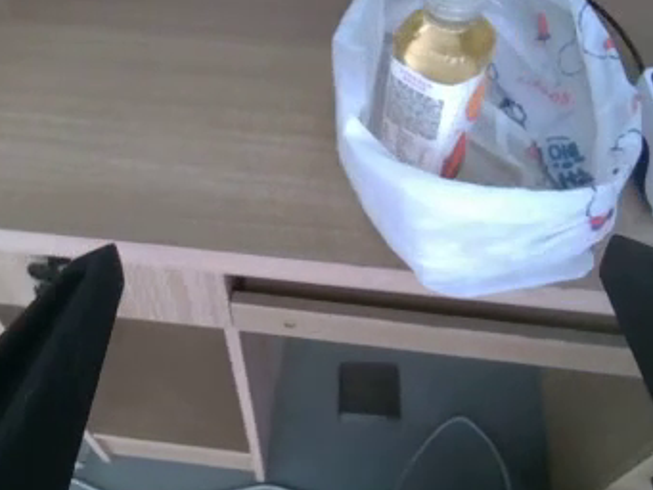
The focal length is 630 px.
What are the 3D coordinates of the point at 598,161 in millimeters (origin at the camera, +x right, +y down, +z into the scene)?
(188, -57, 460)

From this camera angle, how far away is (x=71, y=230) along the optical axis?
0.465 m

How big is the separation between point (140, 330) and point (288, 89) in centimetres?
60.2

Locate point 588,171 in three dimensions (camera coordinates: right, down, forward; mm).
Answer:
(197, -55, 498)

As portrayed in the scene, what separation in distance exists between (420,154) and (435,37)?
85 millimetres

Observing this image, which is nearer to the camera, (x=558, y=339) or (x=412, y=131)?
(x=412, y=131)

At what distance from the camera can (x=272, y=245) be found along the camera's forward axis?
46.5 centimetres

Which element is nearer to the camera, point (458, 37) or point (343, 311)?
point (458, 37)

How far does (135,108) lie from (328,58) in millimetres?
183

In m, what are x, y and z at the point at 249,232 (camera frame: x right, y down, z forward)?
(-0.058, -0.008, 0.472)

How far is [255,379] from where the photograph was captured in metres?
0.758

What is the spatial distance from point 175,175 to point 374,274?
176mm

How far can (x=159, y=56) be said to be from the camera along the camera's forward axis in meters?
0.596

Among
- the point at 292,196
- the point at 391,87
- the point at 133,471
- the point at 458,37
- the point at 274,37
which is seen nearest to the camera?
the point at 458,37

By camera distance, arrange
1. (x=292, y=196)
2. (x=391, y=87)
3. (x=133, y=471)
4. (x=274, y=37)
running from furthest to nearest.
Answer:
(x=133, y=471), (x=274, y=37), (x=292, y=196), (x=391, y=87)

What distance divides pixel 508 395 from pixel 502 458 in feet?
0.387

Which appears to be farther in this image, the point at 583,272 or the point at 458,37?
the point at 583,272

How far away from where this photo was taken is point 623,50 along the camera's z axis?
2.083 ft

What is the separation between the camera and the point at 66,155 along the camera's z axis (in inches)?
20.16

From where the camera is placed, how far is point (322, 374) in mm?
1132

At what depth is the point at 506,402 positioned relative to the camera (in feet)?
3.648

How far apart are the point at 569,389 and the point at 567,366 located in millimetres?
480

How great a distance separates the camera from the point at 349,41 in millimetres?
469
